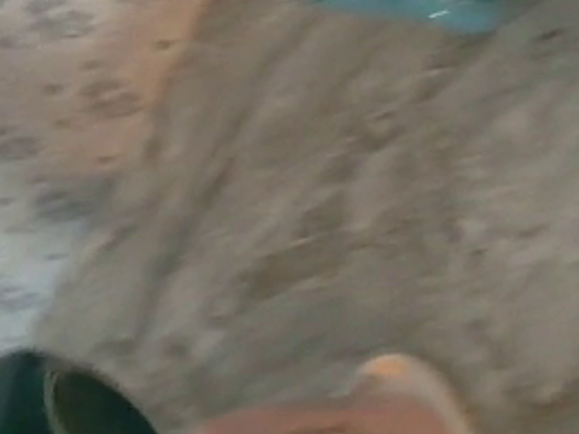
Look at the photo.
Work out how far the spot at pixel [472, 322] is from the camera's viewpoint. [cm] Somewhere near 39.4 cm.
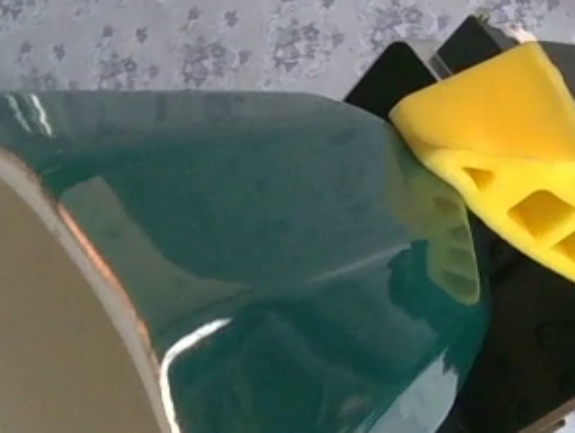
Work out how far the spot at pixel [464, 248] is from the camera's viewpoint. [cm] Somewhere near 13.9 cm.
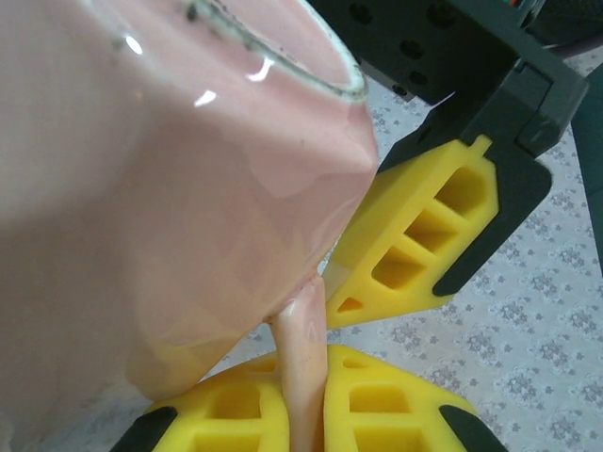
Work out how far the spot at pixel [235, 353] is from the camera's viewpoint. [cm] Somewhere near 53.8 cm.
